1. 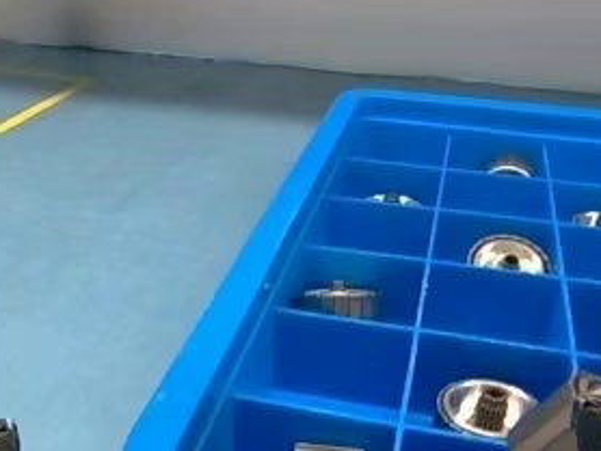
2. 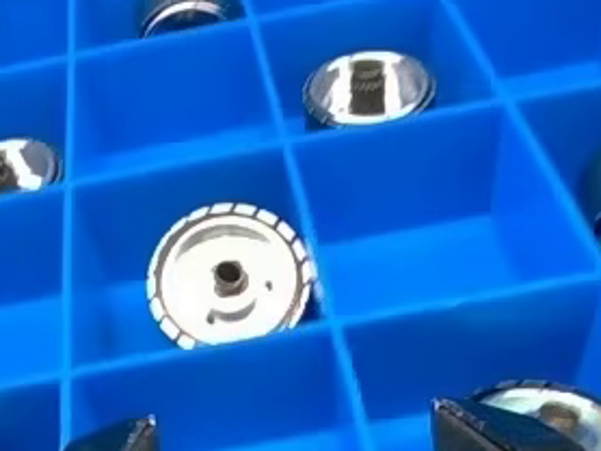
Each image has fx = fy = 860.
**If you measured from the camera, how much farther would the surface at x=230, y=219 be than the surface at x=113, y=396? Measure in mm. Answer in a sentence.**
It's 35 mm deeper.

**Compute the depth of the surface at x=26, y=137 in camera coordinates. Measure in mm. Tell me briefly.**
Maybe 238 mm.

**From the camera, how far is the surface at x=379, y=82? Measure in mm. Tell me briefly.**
Close to 234 mm.

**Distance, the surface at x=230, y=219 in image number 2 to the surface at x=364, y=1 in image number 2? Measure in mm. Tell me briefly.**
approx 77 mm

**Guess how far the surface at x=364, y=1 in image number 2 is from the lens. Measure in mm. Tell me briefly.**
Close to 239 mm.

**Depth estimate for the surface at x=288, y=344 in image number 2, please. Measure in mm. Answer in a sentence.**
The camera is 165 mm from the surface at x=288, y=344 in image number 2.

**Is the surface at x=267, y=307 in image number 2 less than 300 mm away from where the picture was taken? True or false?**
True.

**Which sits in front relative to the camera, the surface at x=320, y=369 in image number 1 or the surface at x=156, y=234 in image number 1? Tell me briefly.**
The surface at x=320, y=369 in image number 1.

